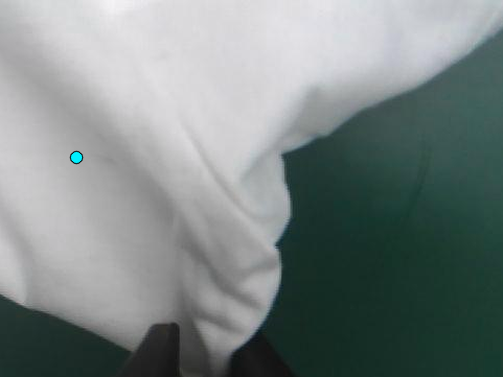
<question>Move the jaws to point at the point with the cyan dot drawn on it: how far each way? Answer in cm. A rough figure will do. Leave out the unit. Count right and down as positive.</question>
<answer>(-3, -4)</answer>
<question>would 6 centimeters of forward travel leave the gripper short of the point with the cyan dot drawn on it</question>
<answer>no</answer>
